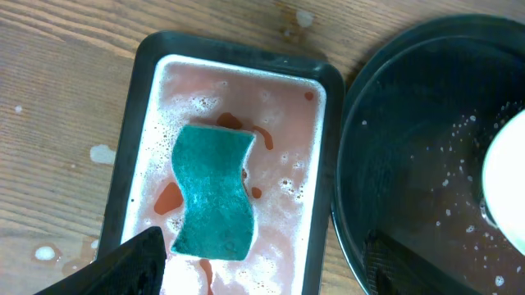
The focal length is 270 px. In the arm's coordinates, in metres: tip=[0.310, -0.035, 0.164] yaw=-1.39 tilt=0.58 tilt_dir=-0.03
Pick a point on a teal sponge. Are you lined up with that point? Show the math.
Teal sponge: pixel (212, 192)
Spot straight below the gripper: (240, 202)
Offset right in the image: about -0.024 m
Offset up in the image: about 0.008 m
Image right, in the arm's axes = (cos(yaw), sin(yaw)) = (cos(-1.39), sin(-1.39)) = (0.180, -0.984)
Image up, in the arm's axes = (-sin(yaw), cos(yaw)) = (0.984, 0.180)
Move = offset right * image right + offset up * image up = -0.024 * (0.180, -0.984) + 0.008 * (0.984, 0.180) = (0.004, 0.025) m
Goal = tip + move = (0.310, -0.035) + (0.004, 0.025) = (0.314, -0.010) m
Distance to move = sqrt(0.004^2 + 0.025^2) = 0.025 m
Lined up (within 0.02 m)? 0.025 >= 0.02, so no
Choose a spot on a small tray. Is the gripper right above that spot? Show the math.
Small tray: pixel (141, 121)
Spot straight below the gripper: (240, 202)
Offset right in the image: about -0.093 m
Offset up in the image: about 0.073 m
Image right, in the arm's axes = (cos(yaw), sin(yaw)) = (cos(-1.39), sin(-1.39)) = (0.180, -0.984)
Image up, in the arm's axes = (-sin(yaw), cos(yaw)) = (0.984, 0.180)
Move = offset right * image right + offset up * image up = -0.093 * (0.180, -0.984) + 0.073 * (0.984, 0.180) = (0.055, 0.105) m
Goal = tip + move = (0.310, -0.035) + (0.055, 0.105) = (0.365, 0.070) m
Distance to move = sqrt(0.055^2 + 0.105^2) = 0.119 m
Lined up (within 0.02 m)? 0.119 >= 0.02, so no
